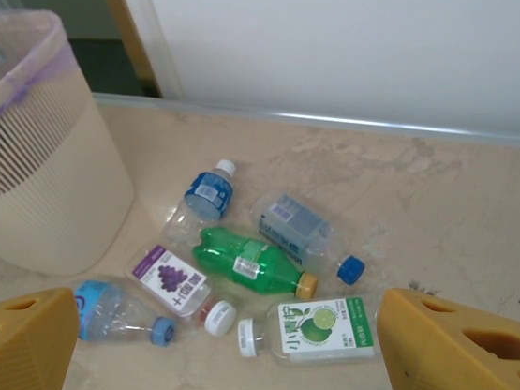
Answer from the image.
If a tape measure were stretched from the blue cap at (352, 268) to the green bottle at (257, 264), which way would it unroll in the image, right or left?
left

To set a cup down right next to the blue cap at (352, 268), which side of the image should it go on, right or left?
right

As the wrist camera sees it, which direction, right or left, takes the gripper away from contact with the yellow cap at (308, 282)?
left

